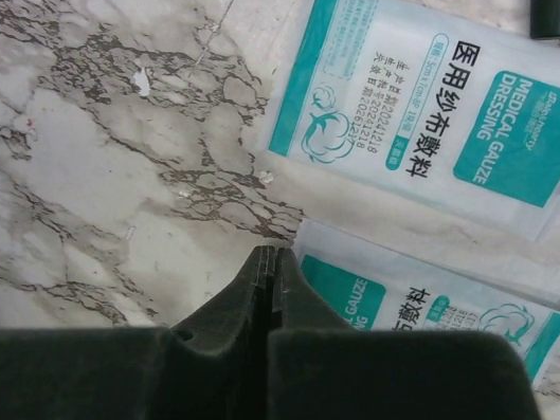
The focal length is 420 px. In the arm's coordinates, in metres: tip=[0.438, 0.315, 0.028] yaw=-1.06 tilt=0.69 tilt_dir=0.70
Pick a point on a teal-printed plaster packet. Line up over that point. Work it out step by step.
Teal-printed plaster packet: at (466, 117)
Spot straight below the gripper: (278, 252)
Gap right in the picture ≈ 0.062 m
Gap up in the picture ≈ 0.048 m
Picture right, in the arm's axes = (cos(yaw), sin(yaw)) = (cos(-1.06), sin(-1.06)) = (0.489, -0.872)
Picture up, in the arm's axes = (-sin(yaw), cos(yaw)) = (0.872, 0.489)
Move = gap right × picture right + gap up × picture up = 0.062 × (0.489, -0.872) + 0.048 × (0.872, 0.489) = (0.072, -0.031) m
Target = tip + move = (0.438, 0.315) + (0.072, -0.031) = (0.510, 0.284) m
Length of the move = √(0.072² + (-0.031)²) = 0.078 m
Lined up before the move (within 0.02 m)? 0.078 ≥ 0.02, so no
